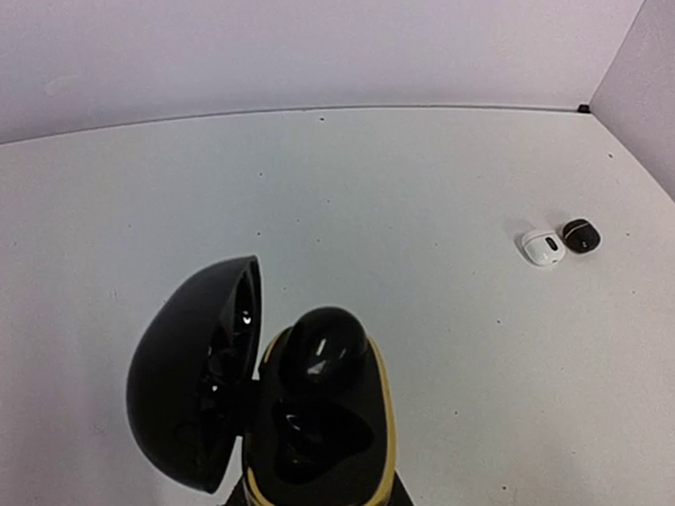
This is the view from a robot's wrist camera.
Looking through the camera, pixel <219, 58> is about 0.516 meters away.
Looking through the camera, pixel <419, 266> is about 0.457 meters away.
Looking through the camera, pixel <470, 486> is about 0.318 meters away.
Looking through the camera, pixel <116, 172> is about 0.457 meters away.
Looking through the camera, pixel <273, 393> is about 0.078 meters away.
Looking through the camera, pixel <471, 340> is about 0.409 meters away.
